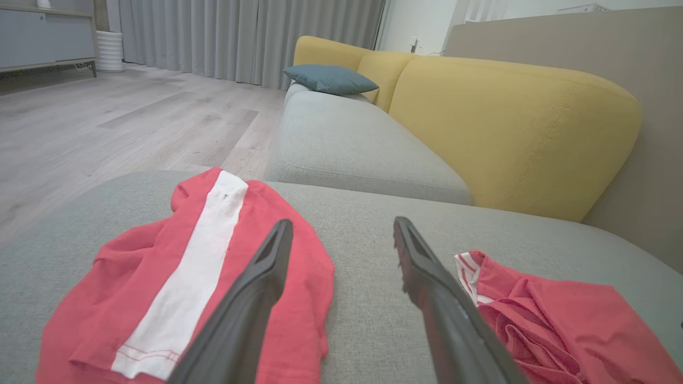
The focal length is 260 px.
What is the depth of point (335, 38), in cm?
326.5
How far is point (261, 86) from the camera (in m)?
3.386
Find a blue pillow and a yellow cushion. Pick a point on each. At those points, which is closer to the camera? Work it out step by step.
Blue pillow: pixel (331, 79), depth ≈ 158.6 cm
Yellow cushion: pixel (530, 126), depth ≈ 62.0 cm
Depths: 62.0 < 158.6
Closer: yellow cushion
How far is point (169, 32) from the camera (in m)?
3.013
